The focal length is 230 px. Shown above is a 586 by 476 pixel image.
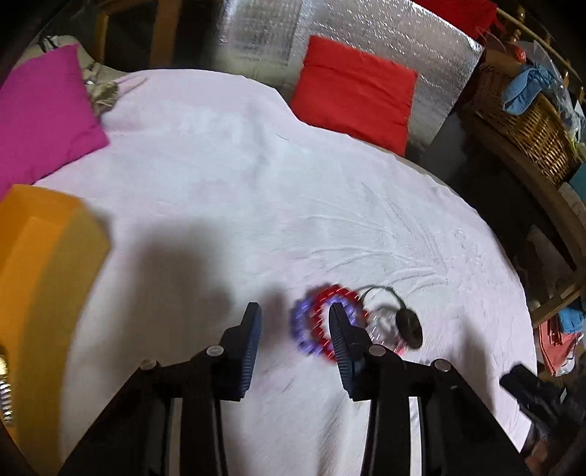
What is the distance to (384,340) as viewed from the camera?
17.2 centimetres

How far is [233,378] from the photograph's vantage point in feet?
0.214

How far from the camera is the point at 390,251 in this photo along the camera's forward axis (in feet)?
0.821

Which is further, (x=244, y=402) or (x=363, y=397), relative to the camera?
(x=244, y=402)

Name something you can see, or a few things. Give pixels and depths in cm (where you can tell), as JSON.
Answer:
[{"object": "pale pink blanket", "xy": [219, 183], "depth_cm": 25.6}, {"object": "clear crystal bracelet", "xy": [383, 326]}]

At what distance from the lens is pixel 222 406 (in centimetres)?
12.4

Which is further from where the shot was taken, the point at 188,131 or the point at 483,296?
the point at 188,131

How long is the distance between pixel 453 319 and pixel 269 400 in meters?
0.229

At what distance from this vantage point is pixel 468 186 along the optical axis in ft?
2.551

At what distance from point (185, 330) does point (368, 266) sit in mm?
184

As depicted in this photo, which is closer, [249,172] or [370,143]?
[249,172]

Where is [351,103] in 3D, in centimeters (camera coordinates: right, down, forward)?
(17.4, -44.2, 54.7)

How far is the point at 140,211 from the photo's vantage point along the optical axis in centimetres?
19.9

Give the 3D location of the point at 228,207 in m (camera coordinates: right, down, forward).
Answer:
(-0.069, -0.048, 0.234)

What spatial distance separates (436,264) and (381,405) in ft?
0.895

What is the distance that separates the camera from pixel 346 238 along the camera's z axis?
24.6cm

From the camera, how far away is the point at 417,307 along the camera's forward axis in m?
0.209

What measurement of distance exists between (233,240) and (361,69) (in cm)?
72.7
